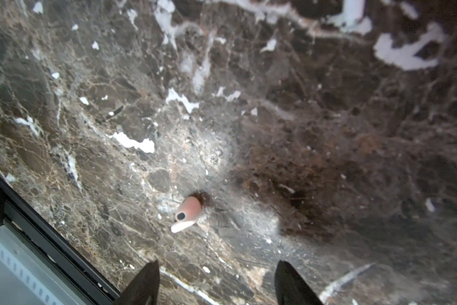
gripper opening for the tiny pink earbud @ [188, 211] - 13 millimeters
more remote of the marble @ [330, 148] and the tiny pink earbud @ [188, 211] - The tiny pink earbud
